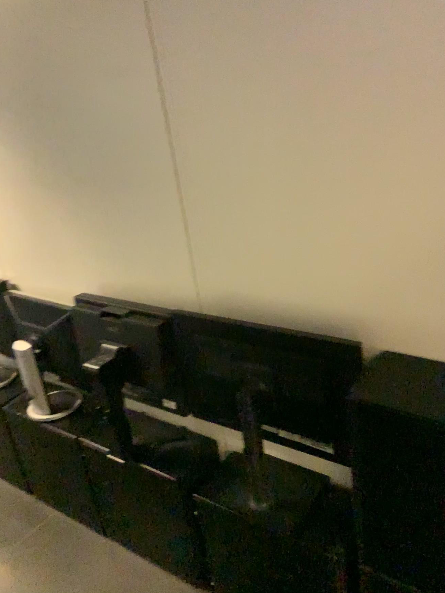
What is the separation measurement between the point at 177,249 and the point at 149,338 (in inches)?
10.8

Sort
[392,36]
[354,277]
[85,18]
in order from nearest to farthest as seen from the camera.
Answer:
[392,36]
[354,277]
[85,18]

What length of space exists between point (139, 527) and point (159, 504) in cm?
26

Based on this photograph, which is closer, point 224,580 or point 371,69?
point 371,69

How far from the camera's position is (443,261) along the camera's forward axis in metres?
1.09

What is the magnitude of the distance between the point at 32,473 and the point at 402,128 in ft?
6.78

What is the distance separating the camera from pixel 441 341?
3.83 ft

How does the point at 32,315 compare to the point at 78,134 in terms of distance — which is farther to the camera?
the point at 32,315

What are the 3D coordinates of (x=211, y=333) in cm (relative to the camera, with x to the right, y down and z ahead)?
(-3, 10, 145)

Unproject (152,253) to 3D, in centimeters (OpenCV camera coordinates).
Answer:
(-21, -13, 162)

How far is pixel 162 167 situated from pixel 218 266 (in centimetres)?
31

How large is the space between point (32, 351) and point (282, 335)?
3.47ft

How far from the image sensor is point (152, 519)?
6.12 ft

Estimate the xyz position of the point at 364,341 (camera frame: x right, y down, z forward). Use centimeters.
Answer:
(34, 11, 129)

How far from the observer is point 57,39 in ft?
4.91

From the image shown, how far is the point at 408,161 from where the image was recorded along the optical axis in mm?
1054

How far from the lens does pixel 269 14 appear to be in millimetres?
1104

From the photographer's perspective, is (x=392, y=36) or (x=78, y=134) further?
(x=78, y=134)

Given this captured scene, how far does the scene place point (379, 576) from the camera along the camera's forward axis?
128cm

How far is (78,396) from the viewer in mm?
2156

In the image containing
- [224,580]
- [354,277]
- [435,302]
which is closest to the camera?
[435,302]

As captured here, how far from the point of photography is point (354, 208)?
1164mm

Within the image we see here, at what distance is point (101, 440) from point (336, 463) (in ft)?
2.58
